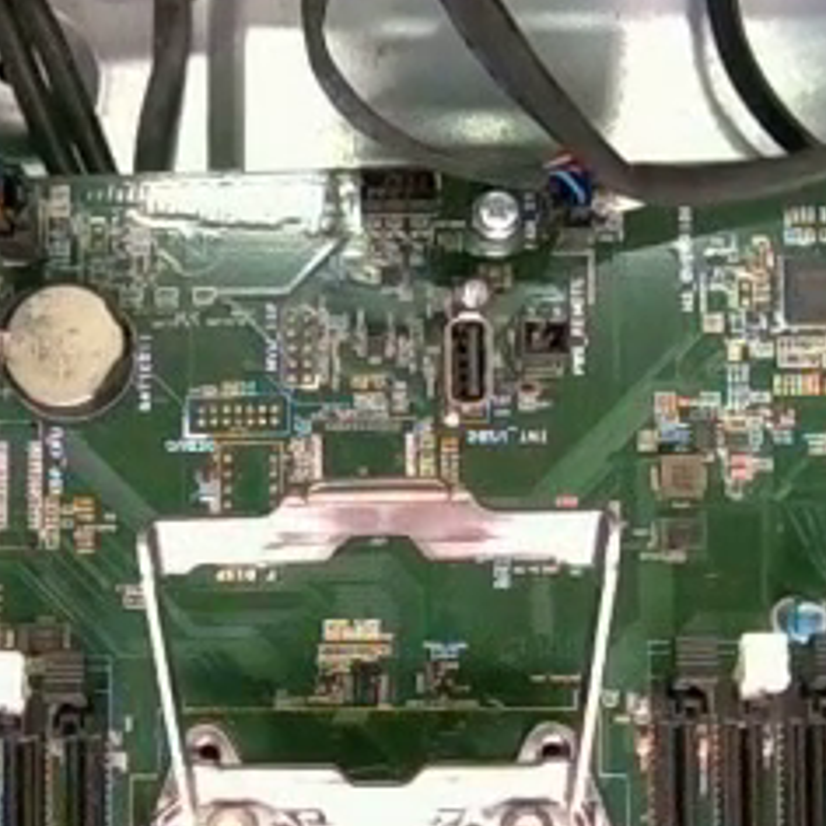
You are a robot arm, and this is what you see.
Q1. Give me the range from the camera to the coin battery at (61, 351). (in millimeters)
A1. About 224 mm

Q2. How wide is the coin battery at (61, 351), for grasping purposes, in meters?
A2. About 0.023 m

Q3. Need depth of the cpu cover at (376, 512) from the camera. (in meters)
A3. About 0.223 m

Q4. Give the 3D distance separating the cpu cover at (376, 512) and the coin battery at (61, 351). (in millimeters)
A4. About 57 mm

